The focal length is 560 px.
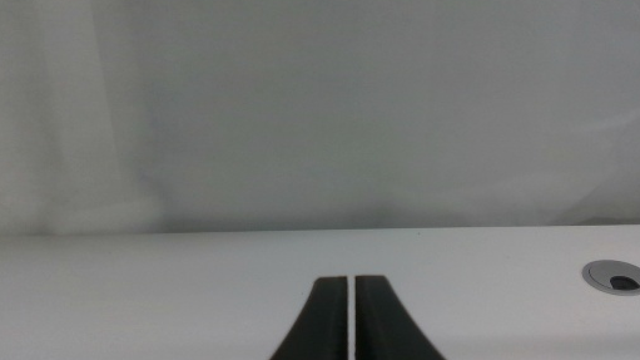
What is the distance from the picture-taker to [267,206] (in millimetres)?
641

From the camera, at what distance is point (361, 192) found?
630mm

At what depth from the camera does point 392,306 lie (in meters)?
0.101

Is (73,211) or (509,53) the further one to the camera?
(73,211)

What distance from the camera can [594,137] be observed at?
1.994 ft

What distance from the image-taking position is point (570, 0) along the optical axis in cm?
55.1

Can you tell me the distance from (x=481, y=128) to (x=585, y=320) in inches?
8.76

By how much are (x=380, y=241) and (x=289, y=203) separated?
11.1 cm

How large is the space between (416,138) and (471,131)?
59 mm

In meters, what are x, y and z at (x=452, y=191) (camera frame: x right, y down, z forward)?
(0.147, 0.012, 0.626)

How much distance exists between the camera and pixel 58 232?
660 millimetres

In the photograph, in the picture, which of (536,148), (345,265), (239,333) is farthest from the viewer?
(536,148)

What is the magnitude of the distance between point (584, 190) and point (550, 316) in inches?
8.62

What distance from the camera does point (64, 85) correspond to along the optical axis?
586 millimetres

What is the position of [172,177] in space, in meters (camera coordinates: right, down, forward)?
(-0.164, -0.003, 0.630)

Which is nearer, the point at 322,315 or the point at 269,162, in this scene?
the point at 322,315

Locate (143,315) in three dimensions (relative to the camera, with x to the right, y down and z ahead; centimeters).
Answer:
(-15.7, 12.0, 50.9)

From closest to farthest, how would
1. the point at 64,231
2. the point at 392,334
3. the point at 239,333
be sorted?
the point at 392,334, the point at 239,333, the point at 64,231

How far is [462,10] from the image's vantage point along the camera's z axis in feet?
1.807

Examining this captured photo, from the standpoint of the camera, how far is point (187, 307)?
1.689 ft

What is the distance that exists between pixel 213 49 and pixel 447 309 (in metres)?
0.337

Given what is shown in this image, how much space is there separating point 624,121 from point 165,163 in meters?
0.496

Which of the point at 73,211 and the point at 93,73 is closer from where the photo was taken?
the point at 93,73
